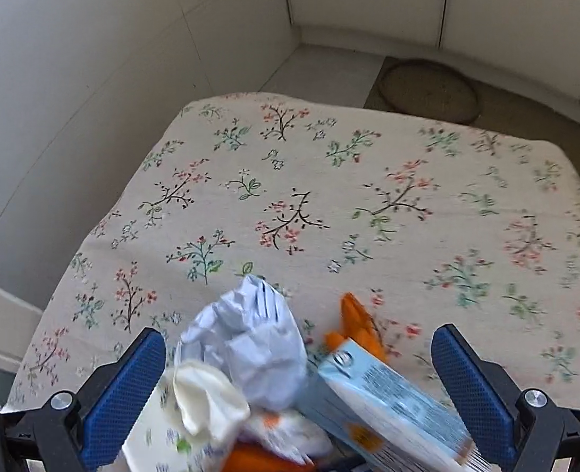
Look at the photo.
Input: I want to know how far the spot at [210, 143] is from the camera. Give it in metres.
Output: 0.319 metres
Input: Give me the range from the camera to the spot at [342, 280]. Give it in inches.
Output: 8.9 inches
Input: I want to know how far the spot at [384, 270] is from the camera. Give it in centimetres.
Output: 22.6 centimetres
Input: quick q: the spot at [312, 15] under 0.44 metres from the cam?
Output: No
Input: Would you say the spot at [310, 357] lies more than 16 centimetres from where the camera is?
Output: Yes
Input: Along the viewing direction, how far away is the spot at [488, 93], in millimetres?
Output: 660 millimetres
